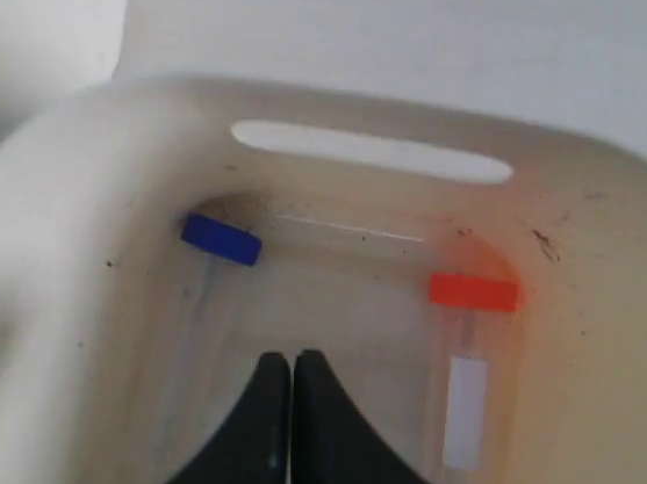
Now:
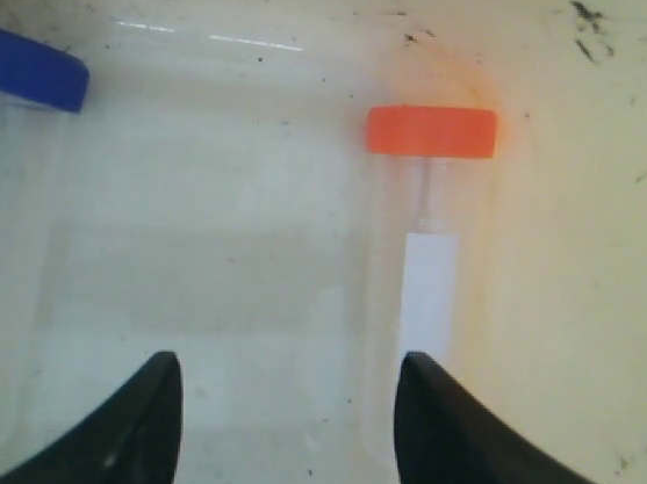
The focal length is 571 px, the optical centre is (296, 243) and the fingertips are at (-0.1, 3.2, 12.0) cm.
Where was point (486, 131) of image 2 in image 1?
[509, 296]
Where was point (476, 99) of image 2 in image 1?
[506, 273]
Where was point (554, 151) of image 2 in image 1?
[546, 312]
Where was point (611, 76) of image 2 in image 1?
[562, 271]
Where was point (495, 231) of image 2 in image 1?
[517, 362]
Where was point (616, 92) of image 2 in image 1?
[566, 280]
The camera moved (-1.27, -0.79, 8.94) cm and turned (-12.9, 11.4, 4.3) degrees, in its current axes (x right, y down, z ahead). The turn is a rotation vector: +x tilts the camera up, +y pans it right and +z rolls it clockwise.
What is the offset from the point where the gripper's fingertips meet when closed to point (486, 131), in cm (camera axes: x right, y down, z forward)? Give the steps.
Match in image 1: (509, 296)
Lens distortion: small
Corrected for the turn = (509, 296) rotated by (12.9, -11.4, -4.3) degrees = (386, 156)
Shift in x = 386 - 486 = -100 px
Pixels from centre = 386 - 296 = 90 px
Depth = (focal length × move right - pixels from centre × move ahead) / shift = (571 × (-1.27) - 90 × 8.94) / (-100) = (-725.17 - 804.6) / (-100) = -1529.77 / (-100) = 15.3 cm
Right of the camera = (x - centre x) × depth / focal length = (486 - 296) × 15.3 / 571 = 5.1 cm
Down from the camera = (y - centre y) × depth / focal length = (131 - 243) × 15.3 / 571 = -3.0 cm
From the fingertips = (right, down, depth) - fingertips = (5.1, -3.0, 15.3) - (-0.1, 3.2, 12.0) = (5.2, -6.2, 3.3) cm
Between the fingers? no
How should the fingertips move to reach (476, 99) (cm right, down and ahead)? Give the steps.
Match in image 1: (506, 273)
Lens distortion: small
Corrected for the turn = (506, 273) rotated by (12.9, -11.4, -4.3) degrees = (383, 134)
Shift in x = 383 - 476 = -93 px
Pixels from centre = 383 - 296 = 87 px
Depth = (focal length × move right - pixels from centre × move ahead) / shift = (571 × (-1.27) - 87 × 8.94) / (-93) = (-725.17 - 777.78) / (-93) = -1502.95 / (-93) = 16.2 cm
Right of the camera = (x - centre x) × depth / focal length = (476 - 296) × 16.2 / 571 = 5.1 cm
Down from the camera = (y - centre y) × depth / focal length = (99 - 243) × 16.2 / 571 = -4.1 cm
From the fingertips = (right, down, depth) - fingertips = (5.1, -4.1, 16.2) - (-0.1, 3.2, 12.0) = (5.2, -7.3, 4.2) cm
Between the fingers? no
